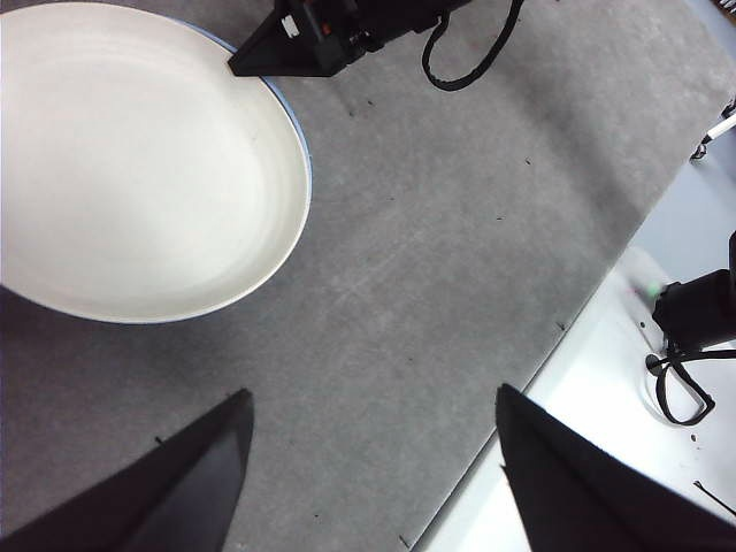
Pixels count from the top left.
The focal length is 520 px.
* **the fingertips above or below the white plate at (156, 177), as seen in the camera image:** Below.
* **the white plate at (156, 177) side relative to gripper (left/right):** Left.
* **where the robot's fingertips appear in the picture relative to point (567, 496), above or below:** Above.
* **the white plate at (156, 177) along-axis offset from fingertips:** 8 in.
